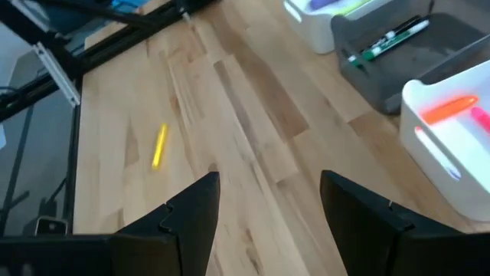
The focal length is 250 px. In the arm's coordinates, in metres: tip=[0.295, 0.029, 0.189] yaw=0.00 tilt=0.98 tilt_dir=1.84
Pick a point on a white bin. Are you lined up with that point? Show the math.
White bin: pixel (448, 169)
Going straight down, the gripper lands at: (327, 250)
Offset right in the picture ≈ 0.120 m
Offset up in the picture ≈ 0.053 m
Picture right, in the arm's axes = (cos(yaw), sin(yaw)) = (cos(0.00), sin(0.00)) = (1.000, 0.000)
Picture up, in the arm's axes = (-sin(yaw), cos(yaw)) = (0.000, 1.000)
Move = offset right * picture right + offset up * picture up = 0.120 * (1.000, 0.000) + 0.053 * (0.000, 1.000) = (0.120, 0.053) m
New position = tip + move = (0.295, 0.029) + (0.120, 0.053) = (0.415, 0.082) m
Length of the move = sqrt(0.120^2 + 0.053^2) = 0.131 m
Lined up (within 0.02 m)? 0.131 >= 0.02, so no
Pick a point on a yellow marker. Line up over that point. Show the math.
Yellow marker: pixel (162, 134)
Going straight down, the gripper lands at: (327, 250)
Offset right in the picture ≈ -0.241 m
Offset up in the picture ≈ 0.191 m
Picture right, in the arm's axes = (cos(yaw), sin(yaw)) = (cos(0.00), sin(0.00)) = (1.000, 0.000)
Picture up, in the arm's axes = (-sin(yaw), cos(yaw)) = (0.000, 1.000)
Move = offset right * picture right + offset up * picture up = -0.241 * (1.000, 0.000) + 0.191 * (0.000, 1.000) = (-0.241, 0.191) m
New position = tip + move = (0.295, 0.029) + (-0.241, 0.191) = (0.054, 0.220) m
Length of the move = sqrt((-0.241)^2 + 0.191^2) = 0.308 m
Lined up before the move (within 0.02 m)? 0.308 >= 0.02, so no
